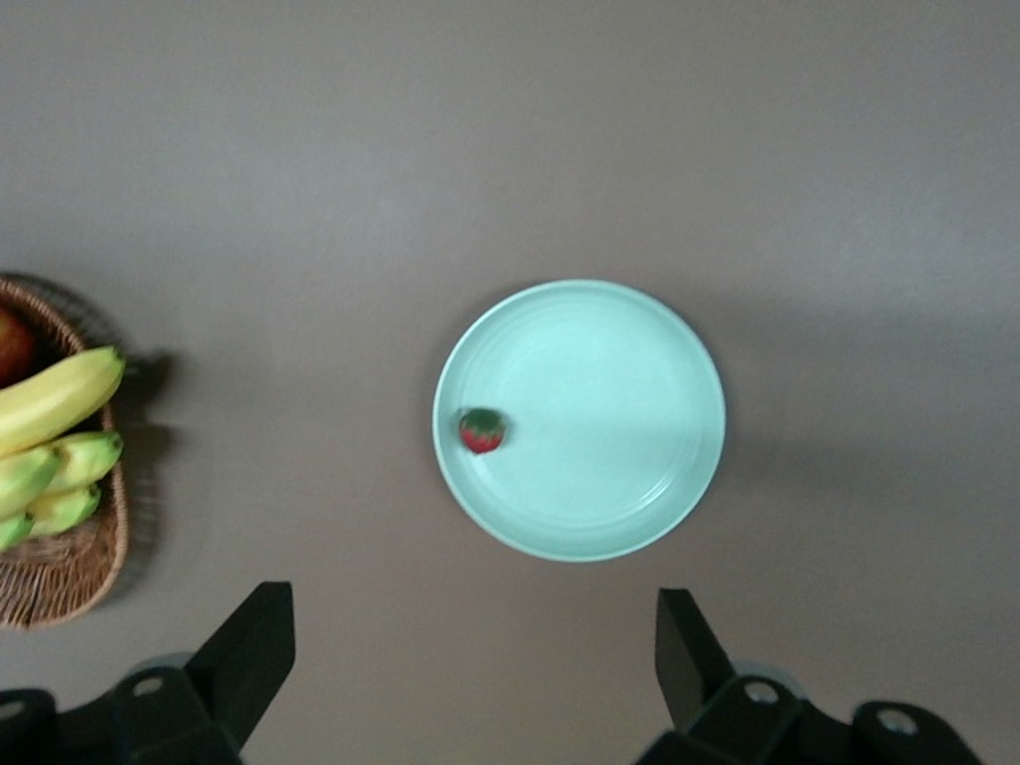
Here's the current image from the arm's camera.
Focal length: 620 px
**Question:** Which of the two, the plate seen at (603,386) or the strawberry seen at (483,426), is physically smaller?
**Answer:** the strawberry

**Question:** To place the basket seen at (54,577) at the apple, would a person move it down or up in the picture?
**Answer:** up

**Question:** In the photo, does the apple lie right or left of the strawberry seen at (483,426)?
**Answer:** left

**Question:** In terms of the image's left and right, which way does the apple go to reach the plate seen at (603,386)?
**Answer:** right

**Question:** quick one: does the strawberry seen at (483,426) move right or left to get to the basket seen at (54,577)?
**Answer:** left

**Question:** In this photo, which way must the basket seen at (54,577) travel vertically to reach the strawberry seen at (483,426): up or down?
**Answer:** up

